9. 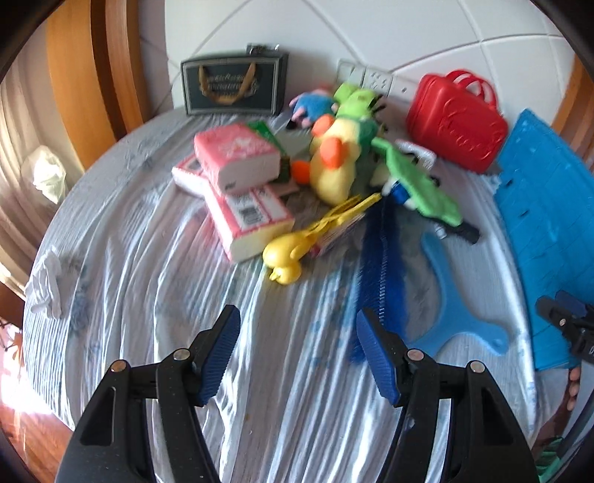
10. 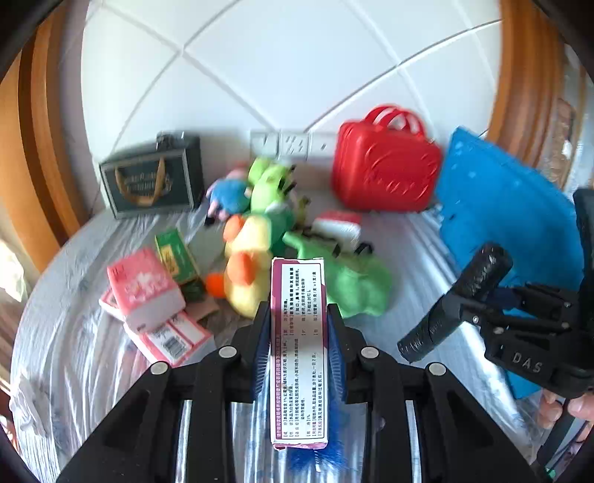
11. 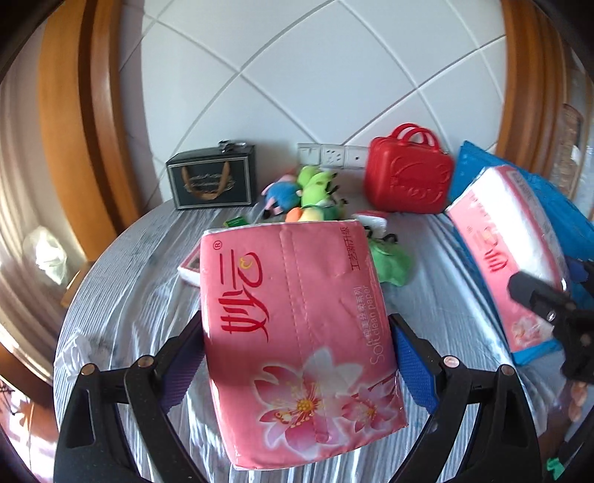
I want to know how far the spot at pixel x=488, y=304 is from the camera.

around 386 mm

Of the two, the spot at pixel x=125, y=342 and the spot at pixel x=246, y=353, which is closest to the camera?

the spot at pixel x=246, y=353

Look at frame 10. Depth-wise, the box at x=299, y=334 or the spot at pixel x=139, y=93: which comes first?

the box at x=299, y=334

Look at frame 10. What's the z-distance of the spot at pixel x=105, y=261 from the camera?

around 387 mm

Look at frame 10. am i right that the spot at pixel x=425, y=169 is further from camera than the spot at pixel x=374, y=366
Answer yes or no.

yes

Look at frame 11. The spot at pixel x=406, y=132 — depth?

around 604 mm

